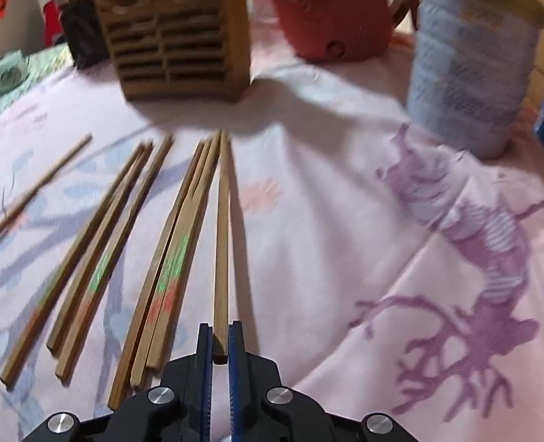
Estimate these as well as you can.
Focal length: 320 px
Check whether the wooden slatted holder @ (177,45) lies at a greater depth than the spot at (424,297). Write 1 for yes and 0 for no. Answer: 1
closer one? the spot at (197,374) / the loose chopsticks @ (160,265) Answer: the spot at (197,374)
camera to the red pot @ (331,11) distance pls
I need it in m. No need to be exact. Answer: 0.32 metres
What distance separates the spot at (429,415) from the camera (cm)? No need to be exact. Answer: 12 centimetres
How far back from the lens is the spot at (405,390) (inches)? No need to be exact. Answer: 5 inches
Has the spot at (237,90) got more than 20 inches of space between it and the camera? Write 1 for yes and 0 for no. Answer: 0
